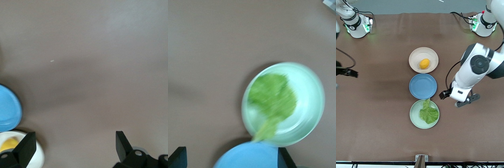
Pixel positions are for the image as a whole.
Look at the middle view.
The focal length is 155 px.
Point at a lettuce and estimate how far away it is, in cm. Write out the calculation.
Location: (272, 98)
Edge pixels: (269, 73), (276, 131)
Size in pixels = sqrt((276 - 269)**2 + (131 - 73)**2) = 58 px
Physical size ~ 13.9 cm
Distance = focal length * physical size / size in pixels = 155 * 13.9 / 58 = 37.1 cm
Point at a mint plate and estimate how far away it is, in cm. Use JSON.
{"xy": [311, 91], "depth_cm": 37.7}
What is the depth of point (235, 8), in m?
0.333
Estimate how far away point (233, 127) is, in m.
0.377
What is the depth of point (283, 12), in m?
0.349
